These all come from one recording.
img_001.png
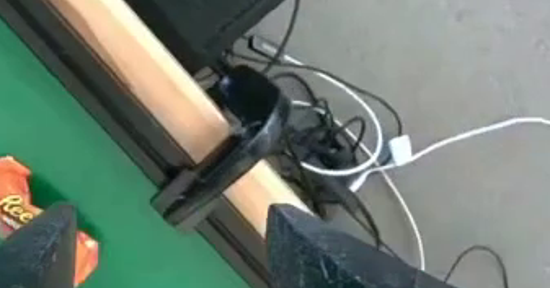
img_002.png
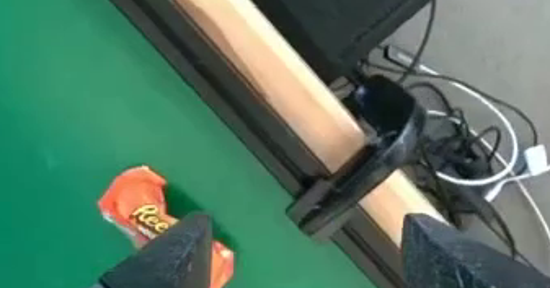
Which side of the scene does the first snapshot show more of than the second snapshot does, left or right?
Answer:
right
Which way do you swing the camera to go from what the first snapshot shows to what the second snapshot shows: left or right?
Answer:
left
